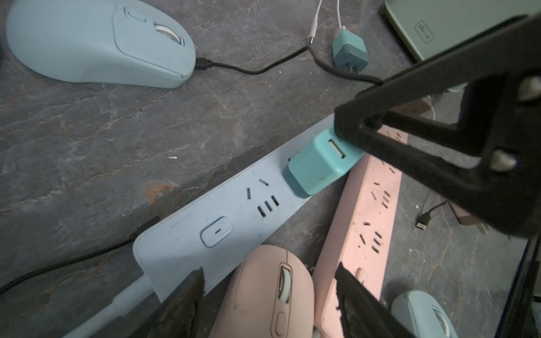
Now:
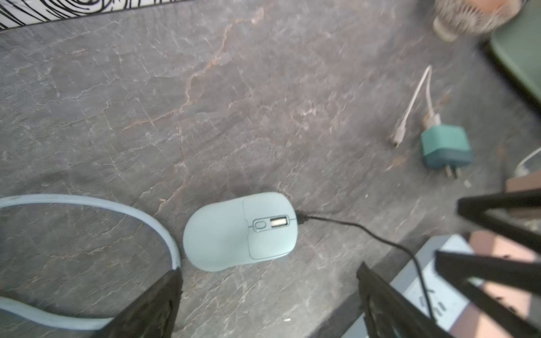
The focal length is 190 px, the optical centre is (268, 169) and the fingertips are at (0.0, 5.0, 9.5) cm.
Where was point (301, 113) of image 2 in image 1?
out of view
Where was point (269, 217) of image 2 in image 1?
[153, 19]
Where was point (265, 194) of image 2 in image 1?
[154, 8]
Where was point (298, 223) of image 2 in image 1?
[198, 62]
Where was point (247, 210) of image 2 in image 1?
[120, 3]
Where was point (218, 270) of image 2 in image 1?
[68, 82]
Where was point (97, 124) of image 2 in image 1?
out of view
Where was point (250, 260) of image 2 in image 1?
[115, 53]
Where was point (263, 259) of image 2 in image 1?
[137, 61]
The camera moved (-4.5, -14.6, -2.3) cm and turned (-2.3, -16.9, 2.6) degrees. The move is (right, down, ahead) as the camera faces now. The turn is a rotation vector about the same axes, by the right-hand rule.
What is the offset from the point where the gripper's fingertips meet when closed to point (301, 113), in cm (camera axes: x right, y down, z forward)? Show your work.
In image 1: out of view, so can't triangulate
Depth by eye ~ 25.0 cm
Right of the camera ~ 4.2 cm
Down from the camera ~ -6.9 cm
From the fingertips = (right, down, depth) - fingertips = (4.2, -6.9, 25.0) - (0.0, 5.0, 9.5) = (4.2, -11.9, 15.5) cm
Would closing now pinch that exact spot? no
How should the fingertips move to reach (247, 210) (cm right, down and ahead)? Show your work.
In image 1: (120, 3)
Lens distortion: small
Corrected for the turn = (120, 3) rotated by (2.3, 16.9, -2.6) degrees = (186, 23)
Disparity in y = 23 - 210 = -187 px
Pixels from centre = 23 - 169 = -146 px
Depth = (focal length * move down - pixels from centre * move ahead) / disparity = (190 * (-14.6) - (-146) * (-2.3)) / (-187) = (-2774 - 335.8) / (-187) = -3109.8 / (-187) = 16.6 cm
Right of the camera ~ -1.9 cm
Down from the camera ~ 3.3 cm
From the fingertips = (right, down, depth) - fingertips = (-1.9, 3.3, 16.6) - (0.0, 5.0, 9.5) = (-1.9, -1.7, 7.1) cm
Would closing now pinch that exact spot? no
